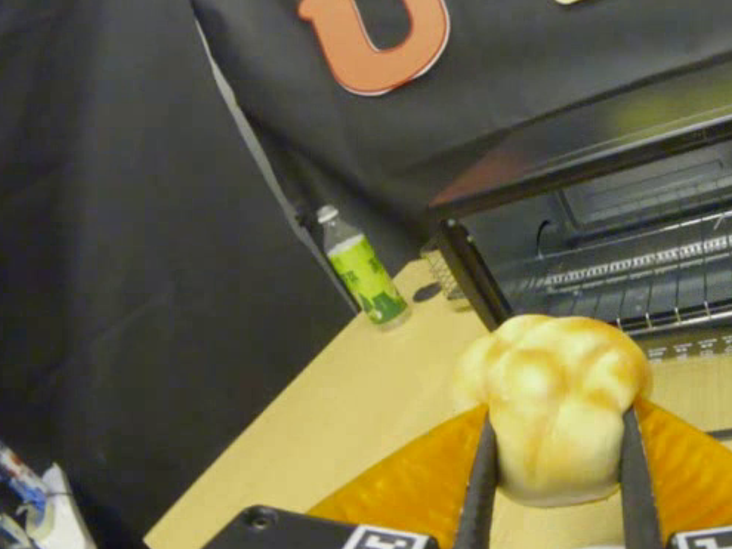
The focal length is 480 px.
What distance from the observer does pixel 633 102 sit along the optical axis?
36.8 cm

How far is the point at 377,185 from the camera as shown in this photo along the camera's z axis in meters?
0.882

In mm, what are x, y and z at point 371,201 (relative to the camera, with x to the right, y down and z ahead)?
(9, -157, 916)

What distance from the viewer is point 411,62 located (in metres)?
0.728

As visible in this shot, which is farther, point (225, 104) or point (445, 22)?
point (225, 104)

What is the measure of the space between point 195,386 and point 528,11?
938 mm

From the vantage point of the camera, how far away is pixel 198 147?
898 mm

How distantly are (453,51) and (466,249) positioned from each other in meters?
0.495

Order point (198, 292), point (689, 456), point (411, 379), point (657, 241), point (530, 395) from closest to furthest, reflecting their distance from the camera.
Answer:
point (689, 456), point (530, 395), point (657, 241), point (411, 379), point (198, 292)

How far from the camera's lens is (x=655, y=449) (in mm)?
97

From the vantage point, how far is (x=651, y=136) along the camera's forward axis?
0.244 meters

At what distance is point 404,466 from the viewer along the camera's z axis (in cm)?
11.2

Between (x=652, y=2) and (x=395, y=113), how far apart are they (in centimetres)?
47.6

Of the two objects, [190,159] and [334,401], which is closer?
[334,401]

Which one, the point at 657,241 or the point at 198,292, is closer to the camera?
the point at 657,241

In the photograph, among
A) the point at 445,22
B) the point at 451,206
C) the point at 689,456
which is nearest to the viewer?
the point at 689,456

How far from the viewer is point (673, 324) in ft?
0.979

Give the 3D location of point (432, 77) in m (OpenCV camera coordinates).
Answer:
(0.091, -0.368, 0.722)

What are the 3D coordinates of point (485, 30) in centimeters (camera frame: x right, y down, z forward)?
(15.8, -43.5, 63.6)

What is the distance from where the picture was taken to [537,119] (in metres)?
0.650

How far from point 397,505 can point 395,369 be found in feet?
1.496

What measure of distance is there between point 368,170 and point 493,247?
53.3 centimetres

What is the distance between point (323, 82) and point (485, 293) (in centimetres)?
65.6
